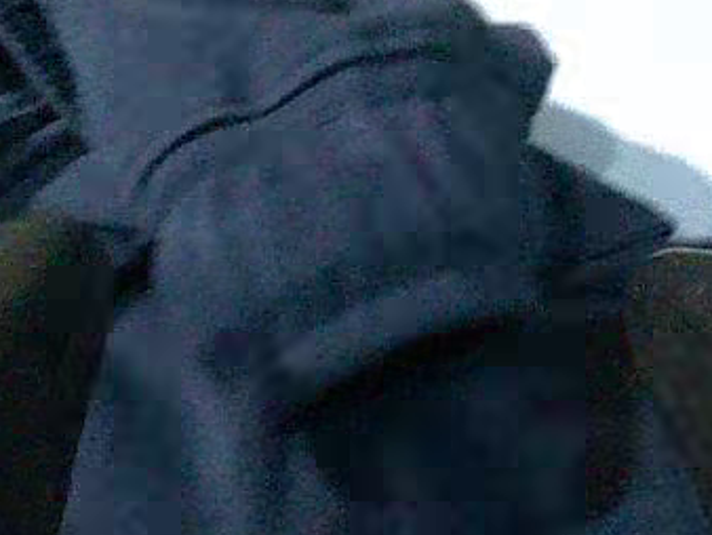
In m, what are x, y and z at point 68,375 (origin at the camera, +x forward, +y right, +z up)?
(0.087, -0.029, -0.011)

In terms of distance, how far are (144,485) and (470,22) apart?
0.295 feet

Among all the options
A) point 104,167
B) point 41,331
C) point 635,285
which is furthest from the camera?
point 104,167

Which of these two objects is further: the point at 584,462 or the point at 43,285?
the point at 584,462

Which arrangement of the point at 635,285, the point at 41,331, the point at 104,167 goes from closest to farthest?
the point at 41,331, the point at 635,285, the point at 104,167

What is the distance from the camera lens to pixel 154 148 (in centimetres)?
13.7

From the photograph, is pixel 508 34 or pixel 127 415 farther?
pixel 508 34

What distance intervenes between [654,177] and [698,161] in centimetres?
1.4

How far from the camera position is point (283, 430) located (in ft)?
0.381

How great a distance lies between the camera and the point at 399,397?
0.119 m

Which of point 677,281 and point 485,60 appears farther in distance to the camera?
point 485,60

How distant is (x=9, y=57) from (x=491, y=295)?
0.145m

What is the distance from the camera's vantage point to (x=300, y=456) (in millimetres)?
115

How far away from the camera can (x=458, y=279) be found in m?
0.116

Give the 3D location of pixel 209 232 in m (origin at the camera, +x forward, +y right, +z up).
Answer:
(0.121, -0.021, 0.005)

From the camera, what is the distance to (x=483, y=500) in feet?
0.376

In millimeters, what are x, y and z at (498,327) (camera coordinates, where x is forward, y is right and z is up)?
(122, 20, -8)

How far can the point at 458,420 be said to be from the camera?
0.119 metres

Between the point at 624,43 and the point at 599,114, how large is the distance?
5.9 centimetres

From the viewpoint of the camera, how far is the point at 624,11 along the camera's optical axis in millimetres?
321

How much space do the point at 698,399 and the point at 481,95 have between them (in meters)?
0.063

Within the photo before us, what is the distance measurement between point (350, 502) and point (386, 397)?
0.049 feet

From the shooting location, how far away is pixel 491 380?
0.122 meters
